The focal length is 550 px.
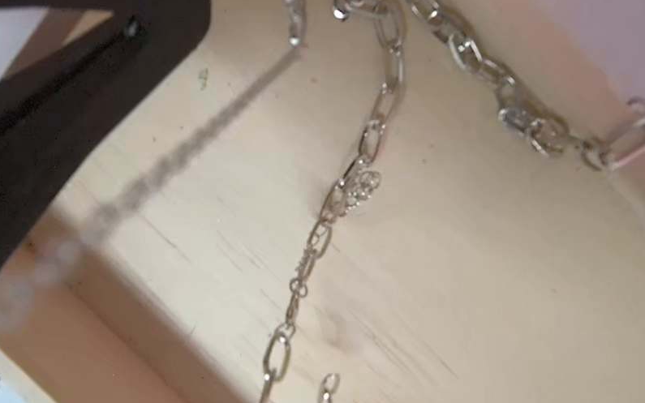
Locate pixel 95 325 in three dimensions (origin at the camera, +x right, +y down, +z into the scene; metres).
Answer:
(-0.074, 0.037, 0.172)

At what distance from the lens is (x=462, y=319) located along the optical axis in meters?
0.17

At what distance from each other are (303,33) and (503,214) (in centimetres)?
7.1

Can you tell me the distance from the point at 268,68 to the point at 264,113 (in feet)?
0.04

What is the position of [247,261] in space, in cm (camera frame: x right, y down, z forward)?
(-2.4, 1.7, 16.4)

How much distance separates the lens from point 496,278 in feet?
0.53

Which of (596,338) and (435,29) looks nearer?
(435,29)

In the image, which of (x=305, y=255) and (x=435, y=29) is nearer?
(x=435, y=29)

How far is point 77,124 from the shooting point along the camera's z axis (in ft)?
0.31

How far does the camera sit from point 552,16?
0.14 metres

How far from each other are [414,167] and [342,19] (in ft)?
0.14

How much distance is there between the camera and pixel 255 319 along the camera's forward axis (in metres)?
0.17

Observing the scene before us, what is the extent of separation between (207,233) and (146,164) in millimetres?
26

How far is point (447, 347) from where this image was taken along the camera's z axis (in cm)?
16.9

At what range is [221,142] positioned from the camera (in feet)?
0.50

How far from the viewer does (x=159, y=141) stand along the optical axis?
0.505ft
